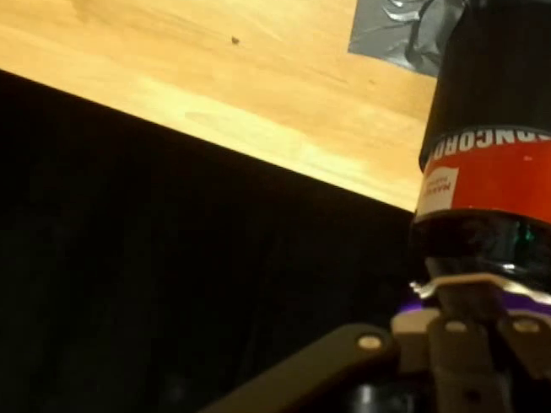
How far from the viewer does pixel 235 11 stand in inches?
12.40

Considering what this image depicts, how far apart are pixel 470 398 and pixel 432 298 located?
0.173 ft

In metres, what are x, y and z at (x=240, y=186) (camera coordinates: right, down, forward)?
(-0.041, -0.024, 0.761)

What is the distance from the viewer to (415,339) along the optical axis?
0.127 m

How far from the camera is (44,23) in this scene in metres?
0.388

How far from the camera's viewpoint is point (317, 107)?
0.386 m

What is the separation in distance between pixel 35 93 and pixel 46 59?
1.040 ft

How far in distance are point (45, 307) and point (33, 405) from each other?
0.098 m

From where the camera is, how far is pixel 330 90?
1.187 feet

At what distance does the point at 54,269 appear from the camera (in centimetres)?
68.4

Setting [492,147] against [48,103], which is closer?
[492,147]

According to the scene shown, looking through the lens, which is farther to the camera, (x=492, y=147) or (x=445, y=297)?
(x=492, y=147)

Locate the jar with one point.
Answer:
[517, 181]

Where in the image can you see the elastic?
[522,303]

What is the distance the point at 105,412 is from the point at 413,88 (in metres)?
0.496

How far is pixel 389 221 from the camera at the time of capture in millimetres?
794

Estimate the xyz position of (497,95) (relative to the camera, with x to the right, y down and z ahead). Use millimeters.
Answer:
(87, -43, 234)

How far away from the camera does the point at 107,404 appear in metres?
0.662

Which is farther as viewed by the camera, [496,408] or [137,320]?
[137,320]
